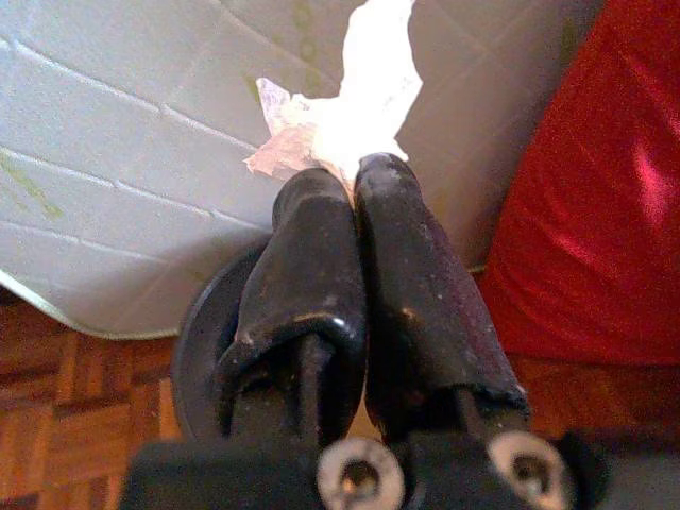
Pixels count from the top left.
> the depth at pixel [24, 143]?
36.6cm
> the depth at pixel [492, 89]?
41.3cm
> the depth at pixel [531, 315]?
54.2cm
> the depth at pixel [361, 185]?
8.2cm
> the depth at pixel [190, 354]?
42.1cm
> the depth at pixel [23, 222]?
44.3cm
